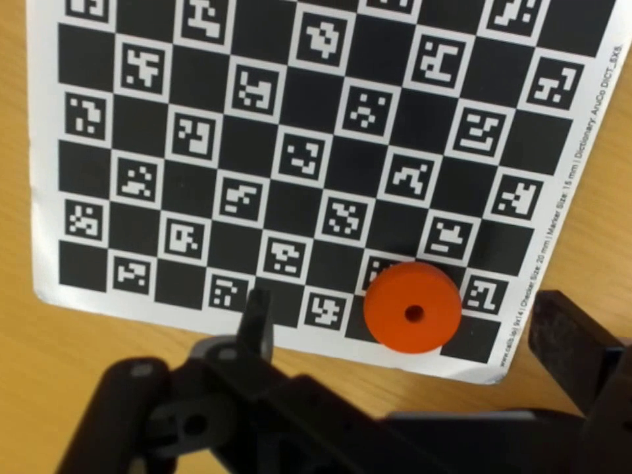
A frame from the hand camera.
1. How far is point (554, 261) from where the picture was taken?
Around 0.190 m.
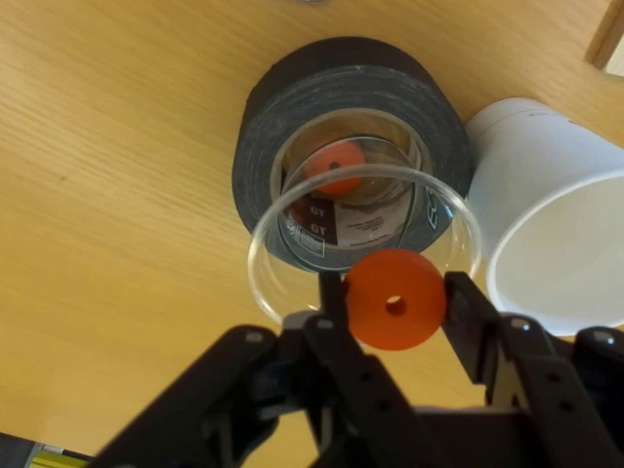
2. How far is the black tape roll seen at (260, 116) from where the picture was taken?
Around 0.217 m.
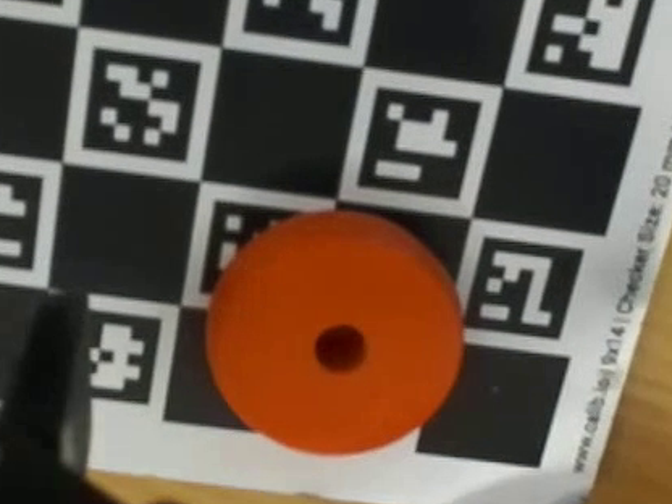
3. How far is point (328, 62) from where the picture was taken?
Around 0.164 m.
